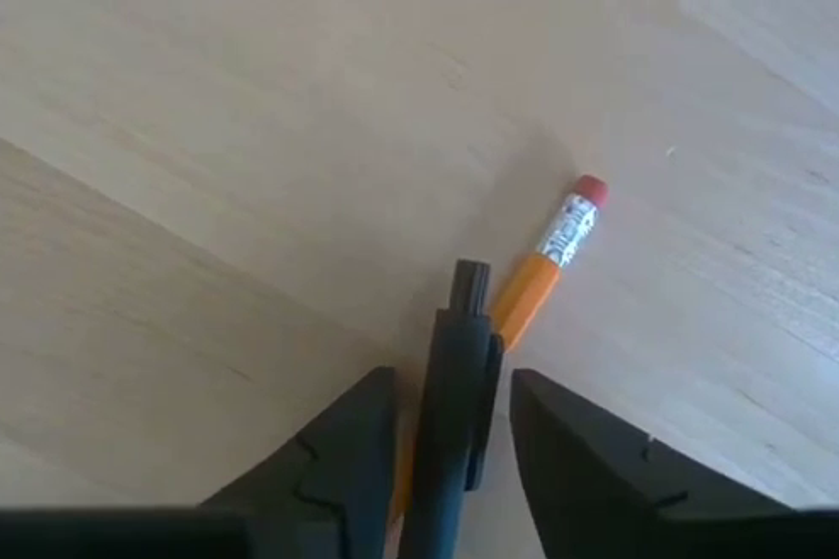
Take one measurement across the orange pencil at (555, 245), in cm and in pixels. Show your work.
Real size: about 4.0 cm
Edges: (499, 333), (598, 181)
Apparent size = sqrt((598 - 499)^2 + (333 - 181)^2) = 181 px
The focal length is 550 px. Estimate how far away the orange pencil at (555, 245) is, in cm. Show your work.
Depth = focal length * real size / apparent size = 550 * 4.0 / 181 = 12.2 cm
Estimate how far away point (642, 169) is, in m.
0.12
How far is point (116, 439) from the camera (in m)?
0.11
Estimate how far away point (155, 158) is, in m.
0.11
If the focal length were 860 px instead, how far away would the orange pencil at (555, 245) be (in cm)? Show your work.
Depth = focal length * real size / apparent size = 860 * 4.0 / 181 = 19.0 cm
